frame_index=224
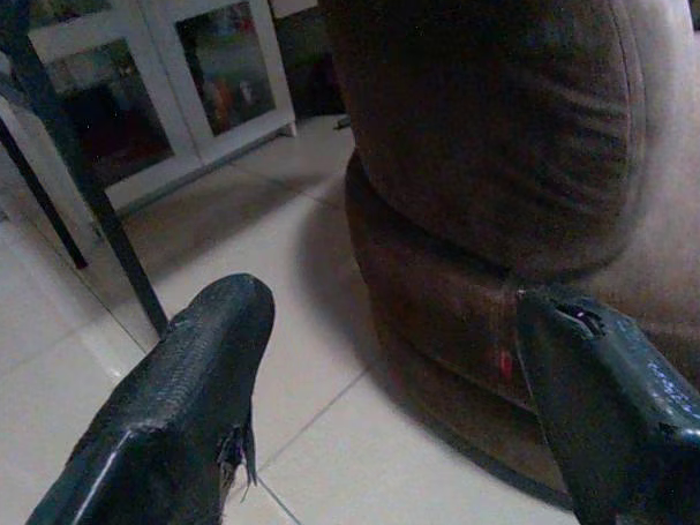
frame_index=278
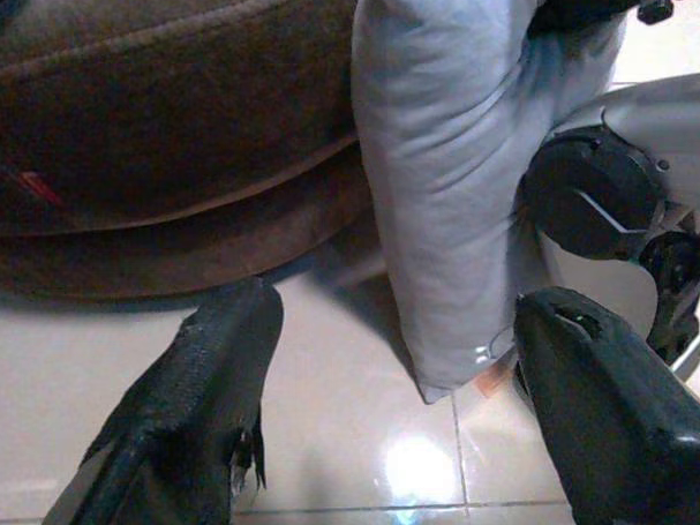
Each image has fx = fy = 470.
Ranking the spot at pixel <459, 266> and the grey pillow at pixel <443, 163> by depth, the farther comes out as the spot at pixel <459, 266>.
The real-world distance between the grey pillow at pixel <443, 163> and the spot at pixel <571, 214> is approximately 87 mm.
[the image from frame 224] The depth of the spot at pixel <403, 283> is 498 mm.
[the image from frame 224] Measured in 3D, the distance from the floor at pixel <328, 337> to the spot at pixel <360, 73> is 550 mm.
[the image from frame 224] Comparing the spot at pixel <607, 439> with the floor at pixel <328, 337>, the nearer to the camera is the spot at pixel <607, 439>.
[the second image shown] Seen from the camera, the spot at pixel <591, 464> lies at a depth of 71 mm.
